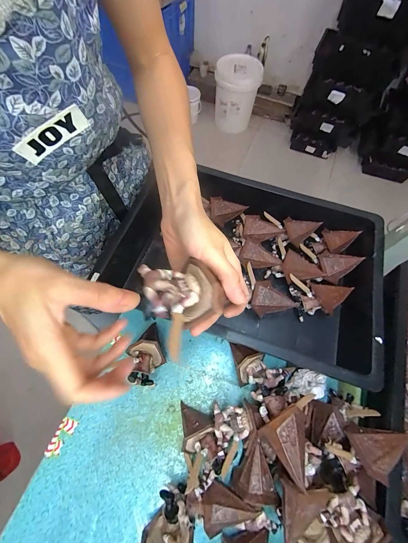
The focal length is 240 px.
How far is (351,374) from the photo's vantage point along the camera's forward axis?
13.02 inches

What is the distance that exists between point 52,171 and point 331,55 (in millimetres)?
1523

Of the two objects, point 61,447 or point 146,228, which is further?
point 146,228

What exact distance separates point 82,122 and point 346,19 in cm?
147.0

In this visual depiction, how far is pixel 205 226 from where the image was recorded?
233 millimetres

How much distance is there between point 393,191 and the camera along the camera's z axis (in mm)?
1482

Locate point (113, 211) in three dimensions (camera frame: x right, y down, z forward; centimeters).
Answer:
(-16.3, -11.1, 43.6)

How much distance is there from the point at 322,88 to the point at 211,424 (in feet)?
5.262

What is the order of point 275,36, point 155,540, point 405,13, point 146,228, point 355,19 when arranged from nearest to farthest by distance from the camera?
point 155,540, point 146,228, point 405,13, point 355,19, point 275,36

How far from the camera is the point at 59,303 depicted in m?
0.175

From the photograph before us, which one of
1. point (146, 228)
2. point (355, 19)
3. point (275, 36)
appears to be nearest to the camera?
point (146, 228)

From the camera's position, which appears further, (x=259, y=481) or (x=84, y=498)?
(x=84, y=498)

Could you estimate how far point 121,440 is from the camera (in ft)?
1.229

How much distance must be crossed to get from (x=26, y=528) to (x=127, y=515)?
131 mm

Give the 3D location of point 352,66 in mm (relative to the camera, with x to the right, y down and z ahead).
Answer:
(722, -1001, 1128)

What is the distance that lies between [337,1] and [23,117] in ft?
5.667

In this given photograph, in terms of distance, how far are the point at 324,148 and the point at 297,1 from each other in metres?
0.745

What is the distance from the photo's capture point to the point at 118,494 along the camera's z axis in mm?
348

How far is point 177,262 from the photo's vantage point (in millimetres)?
262

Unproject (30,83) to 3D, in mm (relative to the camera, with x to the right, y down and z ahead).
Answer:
(-121, -132, 166)

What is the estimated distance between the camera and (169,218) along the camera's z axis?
0.249 metres

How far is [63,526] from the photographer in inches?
13.11

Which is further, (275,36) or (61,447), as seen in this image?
(275,36)
